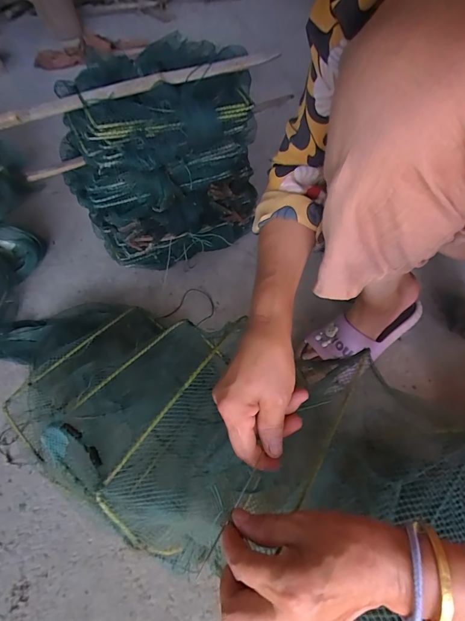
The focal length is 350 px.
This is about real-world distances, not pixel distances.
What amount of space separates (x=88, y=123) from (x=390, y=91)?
466 millimetres

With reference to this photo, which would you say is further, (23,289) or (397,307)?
(23,289)

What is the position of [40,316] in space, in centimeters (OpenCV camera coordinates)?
(-37.5, 1.1, 67.9)

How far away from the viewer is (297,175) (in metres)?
0.360

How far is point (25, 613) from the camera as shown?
16.21 inches

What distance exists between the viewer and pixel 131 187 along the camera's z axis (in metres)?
0.570

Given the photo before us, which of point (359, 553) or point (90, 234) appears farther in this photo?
point (90, 234)

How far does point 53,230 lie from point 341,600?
838 mm

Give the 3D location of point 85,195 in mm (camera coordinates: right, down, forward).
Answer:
(-256, -199, 603)

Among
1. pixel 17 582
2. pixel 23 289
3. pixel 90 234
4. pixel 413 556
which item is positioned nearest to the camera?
pixel 413 556

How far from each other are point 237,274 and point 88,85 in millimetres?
397

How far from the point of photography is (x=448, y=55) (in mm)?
161

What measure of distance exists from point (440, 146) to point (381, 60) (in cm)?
5.4

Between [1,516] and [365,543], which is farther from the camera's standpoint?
[1,516]

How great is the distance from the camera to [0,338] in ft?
2.044

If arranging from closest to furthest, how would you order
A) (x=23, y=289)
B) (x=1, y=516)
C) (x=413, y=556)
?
1. (x=413, y=556)
2. (x=1, y=516)
3. (x=23, y=289)

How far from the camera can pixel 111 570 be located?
1.436 feet

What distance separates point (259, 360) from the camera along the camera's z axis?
0.940 feet

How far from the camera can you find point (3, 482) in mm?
500

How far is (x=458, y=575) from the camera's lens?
0.700ft

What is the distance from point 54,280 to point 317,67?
63.3 centimetres

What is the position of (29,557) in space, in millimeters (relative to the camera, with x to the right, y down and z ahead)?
(-260, 316, 445)

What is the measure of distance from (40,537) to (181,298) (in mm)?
426
